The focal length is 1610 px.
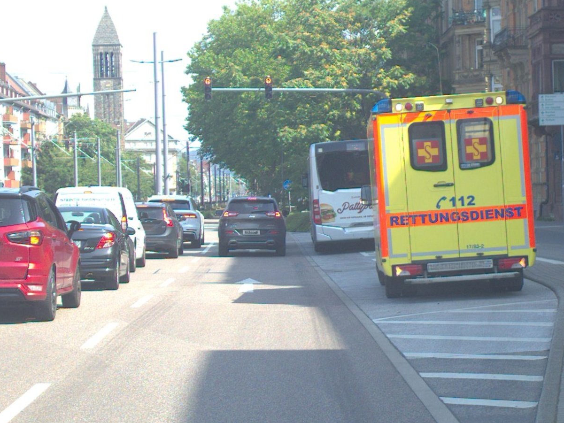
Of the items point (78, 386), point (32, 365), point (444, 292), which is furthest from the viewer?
point (444, 292)

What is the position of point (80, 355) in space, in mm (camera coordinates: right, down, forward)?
(-1921, 1363, 15304)

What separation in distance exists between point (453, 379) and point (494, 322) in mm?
4771

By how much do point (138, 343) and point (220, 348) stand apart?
909mm

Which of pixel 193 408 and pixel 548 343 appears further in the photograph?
pixel 548 343

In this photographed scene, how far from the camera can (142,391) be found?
12411 mm

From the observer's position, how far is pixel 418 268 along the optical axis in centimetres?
2182

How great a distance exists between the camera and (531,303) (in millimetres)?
20621

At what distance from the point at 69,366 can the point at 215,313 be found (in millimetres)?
6187

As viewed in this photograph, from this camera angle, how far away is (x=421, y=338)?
54.8ft

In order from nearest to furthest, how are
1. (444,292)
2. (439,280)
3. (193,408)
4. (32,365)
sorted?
1. (193,408)
2. (32,365)
3. (439,280)
4. (444,292)

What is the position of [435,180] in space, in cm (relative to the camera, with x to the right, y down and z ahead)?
(207, -41, 2180)

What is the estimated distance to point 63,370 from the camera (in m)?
13.9

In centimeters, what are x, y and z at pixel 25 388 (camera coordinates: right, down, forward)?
(-202, 139, 1266)

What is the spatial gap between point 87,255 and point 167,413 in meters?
10.3

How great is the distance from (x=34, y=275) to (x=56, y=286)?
304mm

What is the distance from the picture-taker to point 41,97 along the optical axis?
60153 mm

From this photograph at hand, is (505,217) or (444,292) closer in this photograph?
(505,217)

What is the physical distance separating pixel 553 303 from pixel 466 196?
2146 millimetres

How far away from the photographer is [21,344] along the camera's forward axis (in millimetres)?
16518

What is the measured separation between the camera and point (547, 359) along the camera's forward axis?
1415 cm

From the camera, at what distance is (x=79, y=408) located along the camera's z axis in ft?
37.4

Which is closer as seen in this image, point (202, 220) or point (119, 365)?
point (119, 365)
